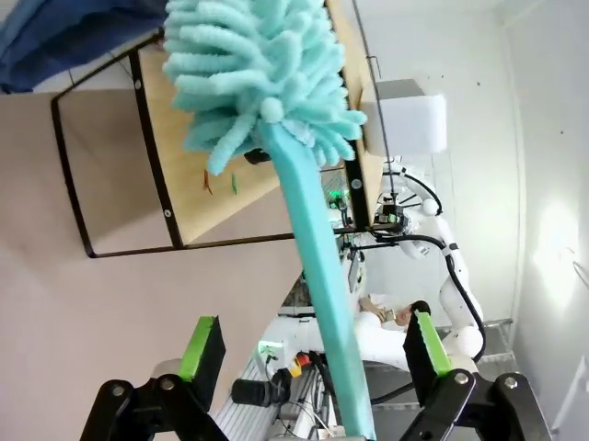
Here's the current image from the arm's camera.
the spot at pixel 422,67 camera depth - 117.7 inches
depth at the spot at pixel 157,130 - 11.4 inches
the shelf @ 183,207 depth estimate - 12.6 inches
depth at the spot at pixel 290,249 - 41.7 inches
distance between the spot at pixel 464,179 and the shelf @ 183,207 - 138.8 inches
the spot at pixel 188,184 depth (from camera) - 13.0 inches
farther from camera (the spot at pixel 559,63 vs the spot at pixel 464,179) - The spot at pixel 464,179
range to the spot at pixel 222,272 - 26.4 inches
